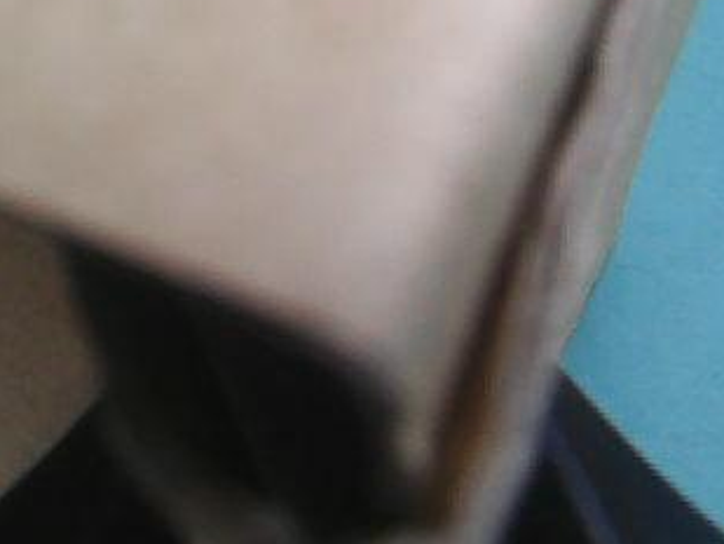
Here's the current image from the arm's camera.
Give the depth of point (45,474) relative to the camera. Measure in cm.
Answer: 9.3 centimetres
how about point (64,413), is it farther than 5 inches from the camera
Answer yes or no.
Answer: Yes
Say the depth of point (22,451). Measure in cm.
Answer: 24.3 centimetres
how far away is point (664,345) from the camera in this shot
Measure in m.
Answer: 0.229 metres
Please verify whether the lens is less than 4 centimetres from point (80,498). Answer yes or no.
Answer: No
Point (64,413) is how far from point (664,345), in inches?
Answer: 4.8 inches
